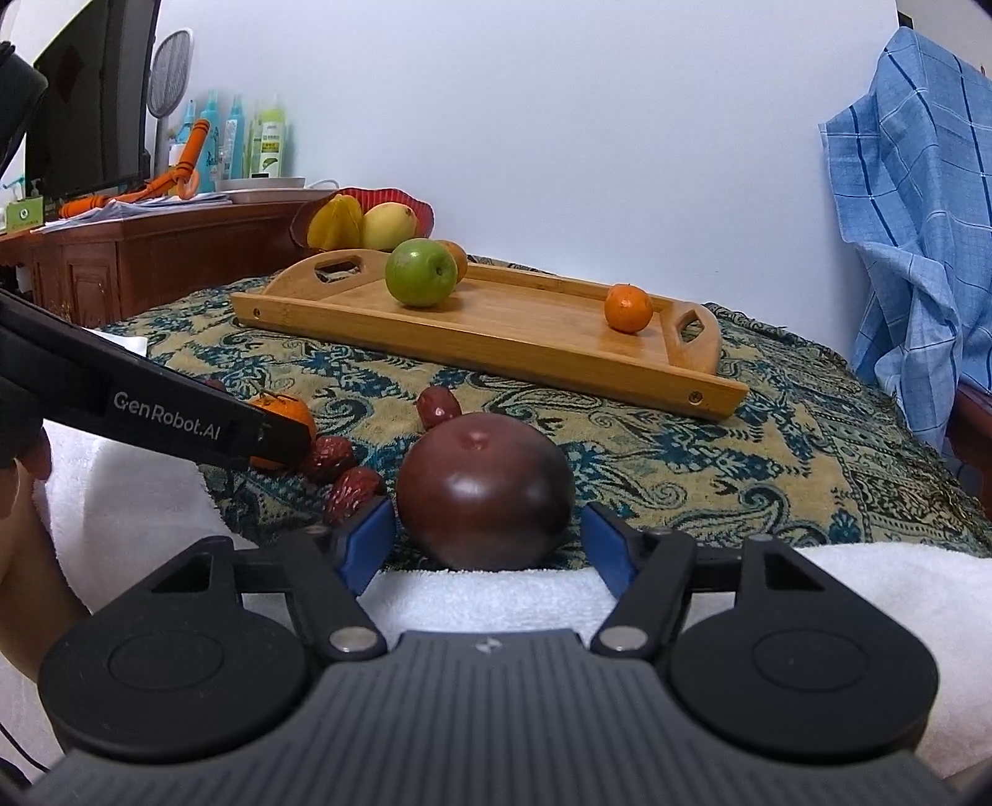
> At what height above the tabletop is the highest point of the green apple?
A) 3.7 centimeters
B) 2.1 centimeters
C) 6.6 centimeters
C
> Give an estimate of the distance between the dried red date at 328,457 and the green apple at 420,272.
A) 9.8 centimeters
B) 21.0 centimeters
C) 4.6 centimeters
B
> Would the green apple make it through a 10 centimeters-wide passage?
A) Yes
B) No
A
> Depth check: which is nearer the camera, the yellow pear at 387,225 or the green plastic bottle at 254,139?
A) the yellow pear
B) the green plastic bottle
A
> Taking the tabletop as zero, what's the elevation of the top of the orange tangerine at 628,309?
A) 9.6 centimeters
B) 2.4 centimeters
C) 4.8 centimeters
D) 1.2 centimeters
C
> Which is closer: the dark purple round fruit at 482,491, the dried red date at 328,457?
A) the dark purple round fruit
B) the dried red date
A
